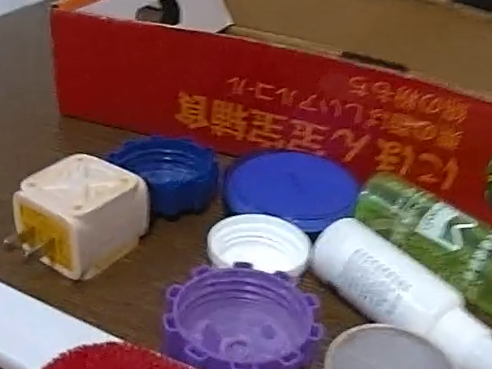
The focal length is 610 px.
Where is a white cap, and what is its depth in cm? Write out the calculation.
Position in the image: (259, 240)
Edges: (207, 235), (310, 252)
Apparent span = sqrt((310 - 207)^2 + (252 - 235)^2) = 104 px
True span: about 4.3 cm
Distance from the camera = focal length * true span / apparent span = 610 * 4.3 / 104 = 25.2 cm
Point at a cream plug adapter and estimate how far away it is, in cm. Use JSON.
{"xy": [84, 211], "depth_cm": 22.9}
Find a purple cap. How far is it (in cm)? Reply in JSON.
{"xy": [243, 322], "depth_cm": 20.7}
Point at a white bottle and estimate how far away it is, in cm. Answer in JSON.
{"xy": [401, 292], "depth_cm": 21.8}
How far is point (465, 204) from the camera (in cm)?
30.1
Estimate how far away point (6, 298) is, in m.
0.201
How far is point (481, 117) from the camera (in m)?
0.270
